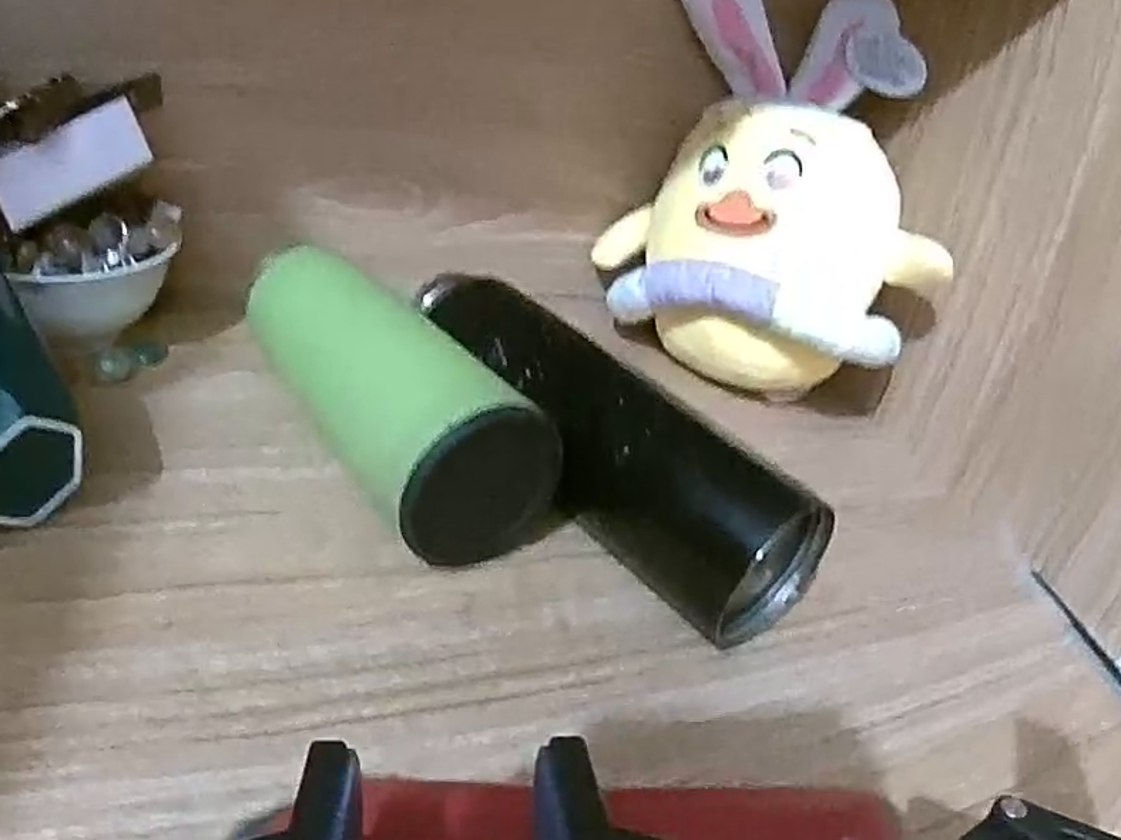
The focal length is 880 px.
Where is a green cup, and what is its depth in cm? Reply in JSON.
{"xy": [403, 412], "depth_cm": 29.6}
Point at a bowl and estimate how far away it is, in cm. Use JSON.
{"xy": [90, 284], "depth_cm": 34.8}
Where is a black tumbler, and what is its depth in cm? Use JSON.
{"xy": [638, 469], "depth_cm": 30.9}
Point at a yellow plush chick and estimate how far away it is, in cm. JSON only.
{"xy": [774, 255], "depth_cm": 43.4}
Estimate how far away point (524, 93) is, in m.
0.477
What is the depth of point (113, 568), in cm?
28.6
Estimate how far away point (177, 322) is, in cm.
44.0
